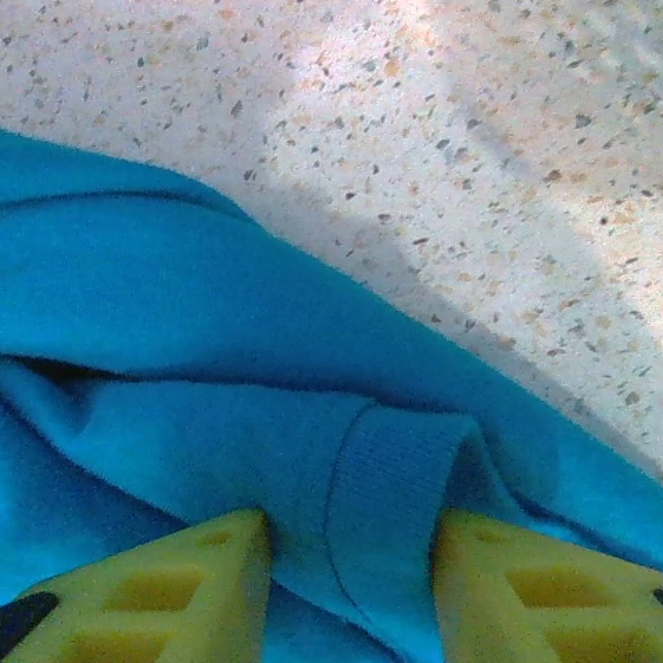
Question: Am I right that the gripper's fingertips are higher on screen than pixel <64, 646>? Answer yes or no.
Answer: Yes.

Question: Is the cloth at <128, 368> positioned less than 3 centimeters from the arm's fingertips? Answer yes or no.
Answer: No.

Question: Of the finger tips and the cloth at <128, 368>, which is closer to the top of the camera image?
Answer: The cloth at <128, 368>.

